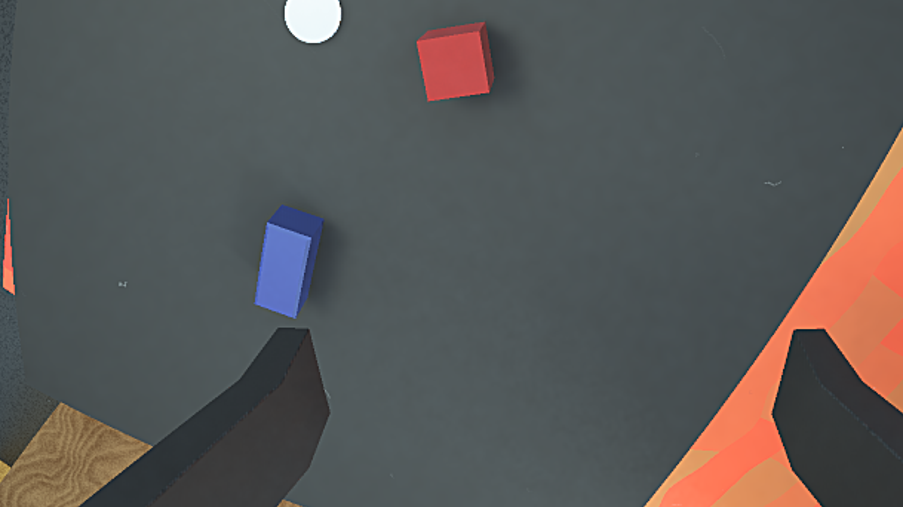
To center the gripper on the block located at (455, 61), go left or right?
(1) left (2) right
(1) left
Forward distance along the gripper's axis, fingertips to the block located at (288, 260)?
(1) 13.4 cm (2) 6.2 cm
(1) 13.4 cm
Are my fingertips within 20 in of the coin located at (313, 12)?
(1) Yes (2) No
(1) Yes
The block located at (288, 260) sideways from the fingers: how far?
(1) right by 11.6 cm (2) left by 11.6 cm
(2) left by 11.6 cm
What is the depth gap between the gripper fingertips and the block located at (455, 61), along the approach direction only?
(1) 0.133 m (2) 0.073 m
(1) 0.133 m
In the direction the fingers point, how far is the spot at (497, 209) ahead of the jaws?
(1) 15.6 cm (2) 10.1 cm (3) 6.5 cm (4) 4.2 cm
(1) 15.6 cm
